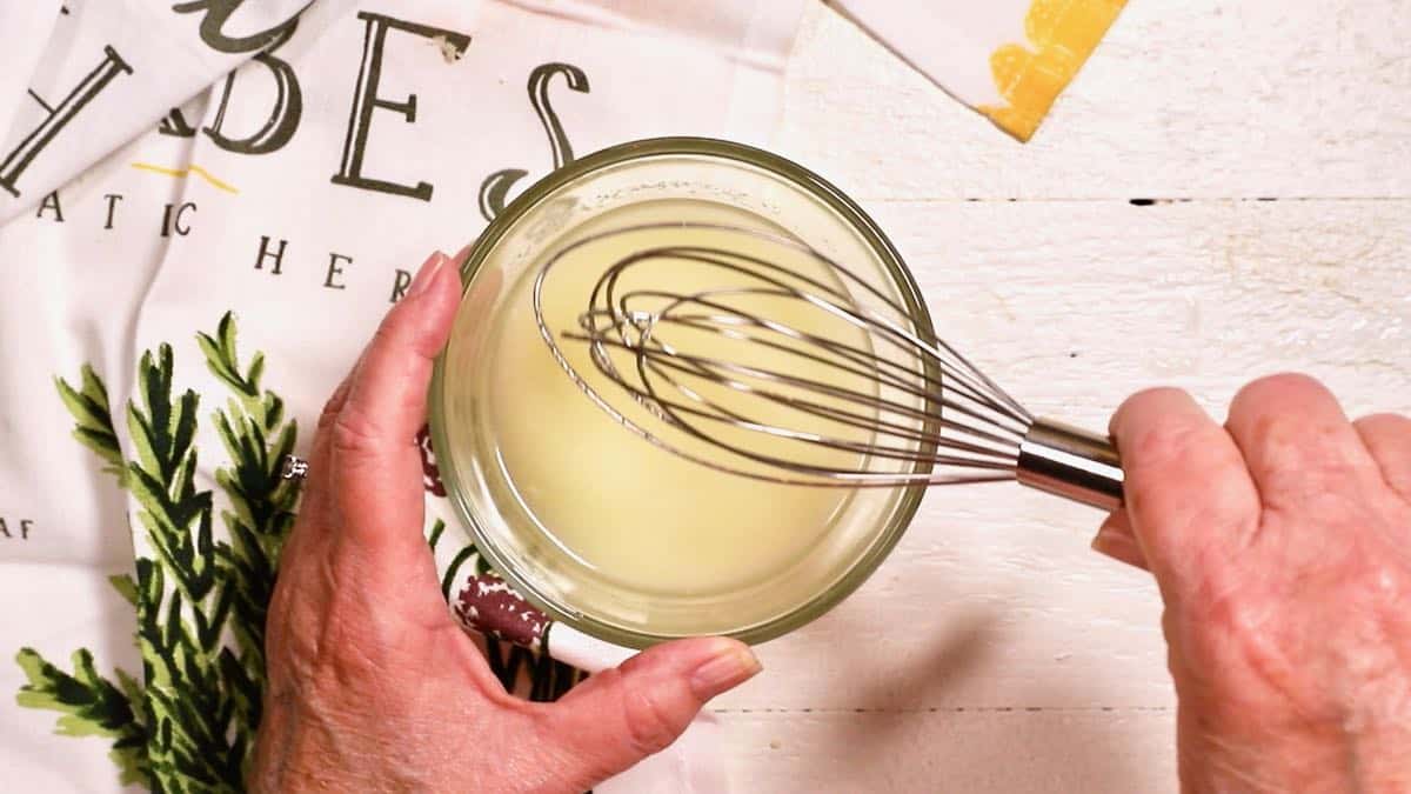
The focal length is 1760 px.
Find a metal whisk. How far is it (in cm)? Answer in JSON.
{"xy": [804, 372], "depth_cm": 44.2}
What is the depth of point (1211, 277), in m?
0.497
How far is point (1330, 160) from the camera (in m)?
0.501
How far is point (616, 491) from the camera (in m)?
0.439
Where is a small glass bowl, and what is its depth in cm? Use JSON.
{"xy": [468, 374], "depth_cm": 45.2}
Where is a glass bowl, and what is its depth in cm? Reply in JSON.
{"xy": [613, 478], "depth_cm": 43.9}
